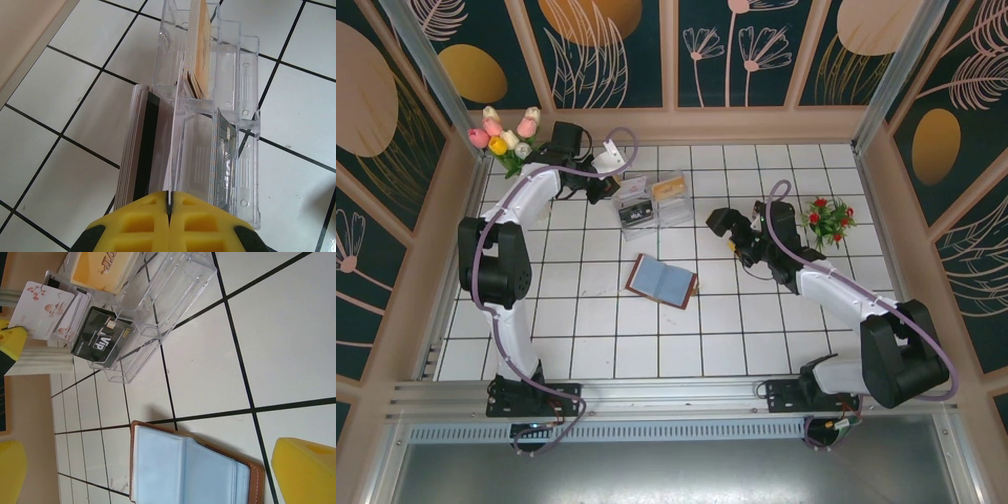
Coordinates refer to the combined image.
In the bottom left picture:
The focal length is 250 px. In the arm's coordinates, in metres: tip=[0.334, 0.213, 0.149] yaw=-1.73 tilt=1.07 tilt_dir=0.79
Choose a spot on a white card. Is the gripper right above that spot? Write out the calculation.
White card: pixel (44, 309)
Where the gripper would land: (316, 415)
Offset right in the image ≈ -0.232 m
Offset up in the image ≈ 0.113 m
Image right, in the arm's axes = (cos(yaw), sin(yaw)) = (cos(-1.73), sin(-1.73)) = (-0.159, -0.987)
Image up, in the arm's axes = (-sin(yaw), cos(yaw)) = (0.987, -0.159)
Move = offset right × image right + offset up × image up = -0.232 × (-0.159, -0.987) + 0.113 × (0.987, -0.159) = (0.148, 0.211) m
New position = tip + move = (0.334, 0.213) + (0.148, 0.211) = (0.482, 0.424) m
Length of the move = √(0.148² + 0.211²) = 0.258 m
Lined up (within 0.02 m)? 0.258 ≥ 0.02, so no
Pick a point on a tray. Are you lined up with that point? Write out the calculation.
Tray: pixel (188, 261)
Where the gripper would land: (316, 415)
Offset right in the image ≈ -0.100 m
Offset up in the image ≈ 0.144 m
Image right, in the arm's axes = (cos(yaw), sin(yaw)) = (cos(-1.73), sin(-1.73)) = (-0.159, -0.987)
Image up, in the arm's axes = (-sin(yaw), cos(yaw)) = (0.987, -0.159)
Move = offset right × image right + offset up × image up = -0.100 × (-0.159, -0.987) + 0.144 × (0.987, -0.159) = (0.158, 0.076) m
New position = tip + move = (0.334, 0.213) + (0.158, 0.076) = (0.492, 0.289) m
Length of the move = √(0.158² + 0.076²) = 0.175 m
Lined up (within 0.02 m)? 0.175 ≥ 0.02, so no
